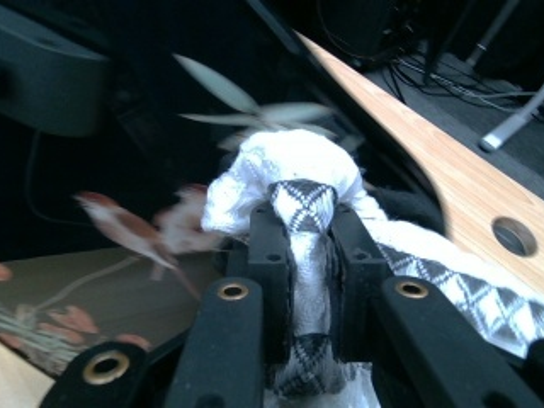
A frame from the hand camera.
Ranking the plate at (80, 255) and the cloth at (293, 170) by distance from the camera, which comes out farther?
plate
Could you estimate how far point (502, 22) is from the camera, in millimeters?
1804
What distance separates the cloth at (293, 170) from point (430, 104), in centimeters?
184.8
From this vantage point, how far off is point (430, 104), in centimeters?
172.2
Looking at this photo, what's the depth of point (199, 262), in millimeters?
120
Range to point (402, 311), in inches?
2.5
